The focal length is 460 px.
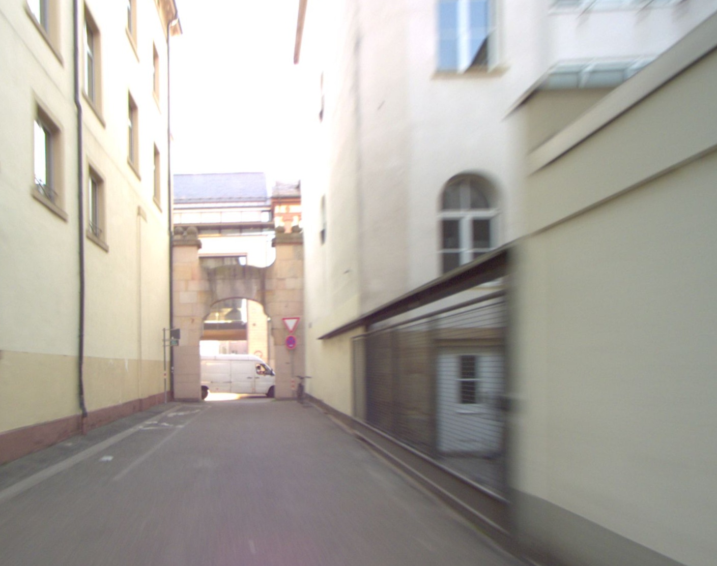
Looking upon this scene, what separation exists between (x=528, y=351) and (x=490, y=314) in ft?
1.72

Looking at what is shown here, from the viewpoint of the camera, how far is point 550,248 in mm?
3610

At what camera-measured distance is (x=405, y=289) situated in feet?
29.9

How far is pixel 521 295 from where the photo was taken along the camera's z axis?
388 cm

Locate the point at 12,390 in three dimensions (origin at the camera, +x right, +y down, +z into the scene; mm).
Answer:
(-5628, 1644, 6376)

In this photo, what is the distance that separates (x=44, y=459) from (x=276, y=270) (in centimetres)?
1431

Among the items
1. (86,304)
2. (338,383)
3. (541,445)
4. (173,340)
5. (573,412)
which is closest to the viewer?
(573,412)

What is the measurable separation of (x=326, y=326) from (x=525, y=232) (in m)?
10.4

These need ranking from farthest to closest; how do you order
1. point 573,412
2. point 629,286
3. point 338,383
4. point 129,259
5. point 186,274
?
point 186,274
point 129,259
point 338,383
point 573,412
point 629,286

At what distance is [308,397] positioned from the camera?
19.0 m

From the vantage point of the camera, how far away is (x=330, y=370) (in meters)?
13.1

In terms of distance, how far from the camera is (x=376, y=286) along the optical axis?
9454 mm

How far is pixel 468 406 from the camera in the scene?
10527mm

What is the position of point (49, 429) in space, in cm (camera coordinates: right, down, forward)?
(-582, 267, 742)

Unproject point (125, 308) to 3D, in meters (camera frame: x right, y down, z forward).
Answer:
(-6.96, 0.62, 12.84)

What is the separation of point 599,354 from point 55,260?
30.0ft

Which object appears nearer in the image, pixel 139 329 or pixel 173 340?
pixel 139 329

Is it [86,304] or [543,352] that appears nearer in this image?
[543,352]

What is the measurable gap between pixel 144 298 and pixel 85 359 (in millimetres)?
5369

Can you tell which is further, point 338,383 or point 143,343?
point 143,343

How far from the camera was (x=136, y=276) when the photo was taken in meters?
14.2

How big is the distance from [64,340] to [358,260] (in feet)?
20.6

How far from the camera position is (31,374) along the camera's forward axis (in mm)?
7055
